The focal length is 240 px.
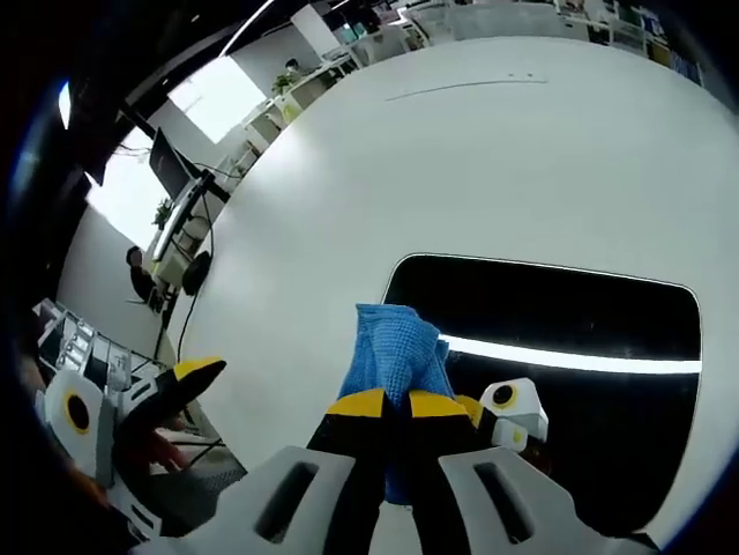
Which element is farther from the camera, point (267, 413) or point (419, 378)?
point (267, 413)

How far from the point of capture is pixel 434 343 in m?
0.110

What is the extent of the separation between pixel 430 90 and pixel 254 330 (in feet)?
1.472

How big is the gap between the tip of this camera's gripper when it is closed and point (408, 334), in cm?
3.8

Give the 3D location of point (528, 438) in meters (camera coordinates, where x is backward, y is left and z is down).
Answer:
(-0.084, -0.071, 0.077)

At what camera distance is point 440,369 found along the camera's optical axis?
109mm

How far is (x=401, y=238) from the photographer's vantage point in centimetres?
18.9

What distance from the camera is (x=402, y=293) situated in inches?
6.37

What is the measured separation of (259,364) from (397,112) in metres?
0.389

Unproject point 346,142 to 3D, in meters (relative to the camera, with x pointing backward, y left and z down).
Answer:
(-0.330, 0.054, -0.213)

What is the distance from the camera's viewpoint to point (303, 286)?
0.715ft

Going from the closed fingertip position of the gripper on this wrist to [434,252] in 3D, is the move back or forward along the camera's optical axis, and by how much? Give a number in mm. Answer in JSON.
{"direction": "forward", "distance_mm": 41}

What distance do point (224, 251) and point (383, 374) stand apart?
41.5cm

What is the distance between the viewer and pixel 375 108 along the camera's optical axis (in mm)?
368

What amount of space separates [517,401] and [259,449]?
209 mm

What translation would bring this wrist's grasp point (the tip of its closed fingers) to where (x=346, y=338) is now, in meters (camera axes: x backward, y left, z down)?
(-0.042, 0.036, -0.014)

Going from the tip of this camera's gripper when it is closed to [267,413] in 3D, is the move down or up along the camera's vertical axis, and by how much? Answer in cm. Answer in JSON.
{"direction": "down", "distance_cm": 6.0}

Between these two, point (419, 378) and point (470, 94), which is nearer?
point (419, 378)

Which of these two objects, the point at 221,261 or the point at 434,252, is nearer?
the point at 434,252

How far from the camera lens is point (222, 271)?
0.344 meters

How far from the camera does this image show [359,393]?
9.4cm

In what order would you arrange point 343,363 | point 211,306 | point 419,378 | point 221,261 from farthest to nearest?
point 221,261 → point 211,306 → point 343,363 → point 419,378

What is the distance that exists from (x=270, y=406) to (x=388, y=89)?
1.915 feet

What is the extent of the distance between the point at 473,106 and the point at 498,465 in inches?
13.77

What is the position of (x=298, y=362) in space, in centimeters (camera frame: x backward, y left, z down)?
(-18.0, 6.8, 6.6)

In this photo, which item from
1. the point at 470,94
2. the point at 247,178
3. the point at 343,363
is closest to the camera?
the point at 343,363

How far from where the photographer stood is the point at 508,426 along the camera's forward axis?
0.088 m
